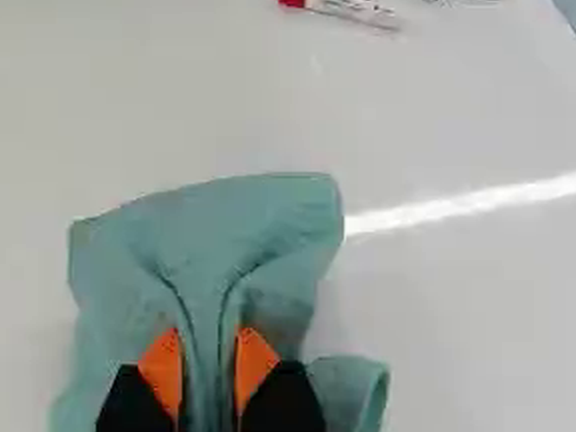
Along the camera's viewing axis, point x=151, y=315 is one hundred forty-five millimetres out.
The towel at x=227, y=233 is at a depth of one hundred fifty-eight millimetres.
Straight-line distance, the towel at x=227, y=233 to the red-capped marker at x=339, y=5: three hundred fifty-seven millimetres.
